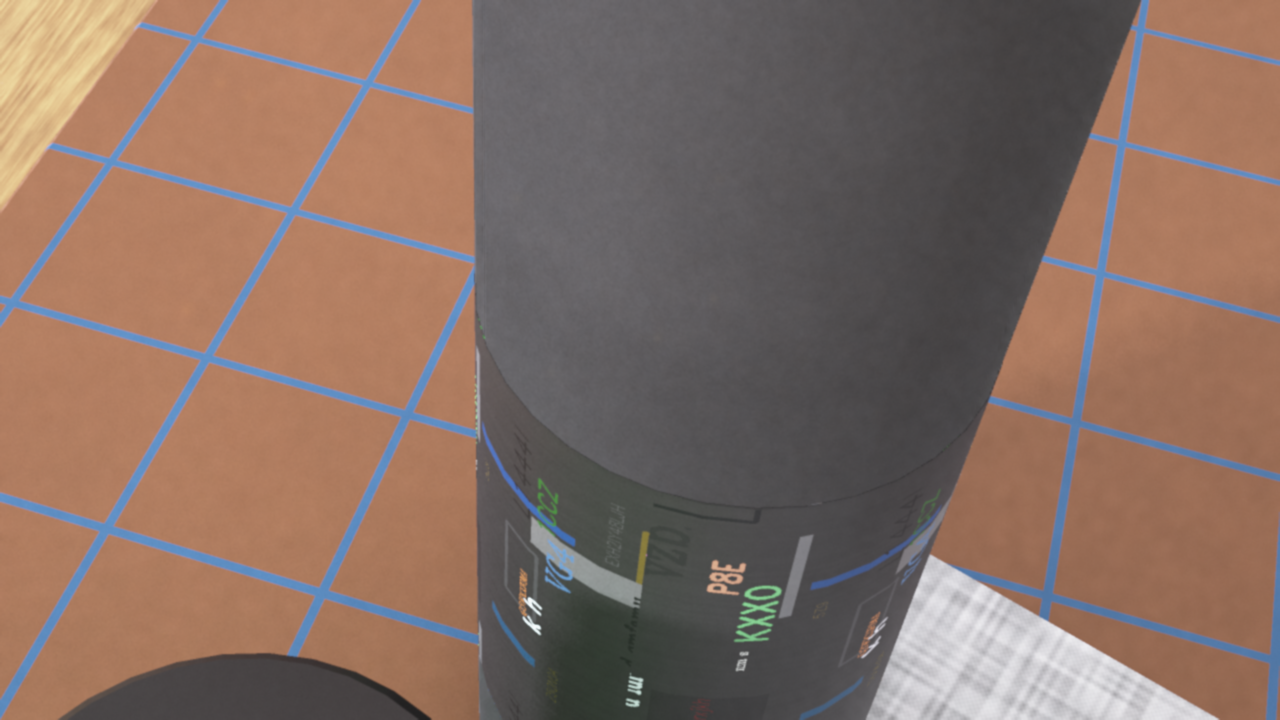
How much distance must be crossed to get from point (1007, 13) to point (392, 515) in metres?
0.272

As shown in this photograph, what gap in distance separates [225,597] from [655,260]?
0.233m

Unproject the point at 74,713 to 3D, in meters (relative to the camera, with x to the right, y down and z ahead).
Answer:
(-0.081, 0.050, 0.244)

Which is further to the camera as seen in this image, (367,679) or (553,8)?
(367,679)

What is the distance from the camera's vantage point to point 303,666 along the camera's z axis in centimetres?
25.1

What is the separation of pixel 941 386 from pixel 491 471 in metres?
0.086

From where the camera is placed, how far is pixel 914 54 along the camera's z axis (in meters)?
0.191

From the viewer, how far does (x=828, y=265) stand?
212mm

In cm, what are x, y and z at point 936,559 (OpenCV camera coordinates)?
(7.5, 5.1, 43.5)

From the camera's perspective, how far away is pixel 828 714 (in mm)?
325

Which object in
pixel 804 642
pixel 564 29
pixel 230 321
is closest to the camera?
pixel 564 29

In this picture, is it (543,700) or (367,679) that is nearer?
(367,679)

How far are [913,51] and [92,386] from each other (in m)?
0.316

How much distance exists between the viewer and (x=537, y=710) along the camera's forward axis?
1.095 feet

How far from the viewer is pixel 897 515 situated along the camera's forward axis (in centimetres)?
27.0

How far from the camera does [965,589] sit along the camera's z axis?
0.430 meters

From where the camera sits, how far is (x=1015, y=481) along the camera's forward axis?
452 millimetres

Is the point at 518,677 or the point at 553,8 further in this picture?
the point at 518,677

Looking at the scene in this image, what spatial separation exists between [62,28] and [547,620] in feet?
5.142

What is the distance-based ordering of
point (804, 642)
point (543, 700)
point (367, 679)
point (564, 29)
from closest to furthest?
point (564, 29) → point (367, 679) → point (804, 642) → point (543, 700)

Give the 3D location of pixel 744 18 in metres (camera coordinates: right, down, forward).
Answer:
(0.012, -0.038, 0.190)

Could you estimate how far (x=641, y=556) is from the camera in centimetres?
27.1

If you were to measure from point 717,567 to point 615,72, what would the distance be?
3.86 inches
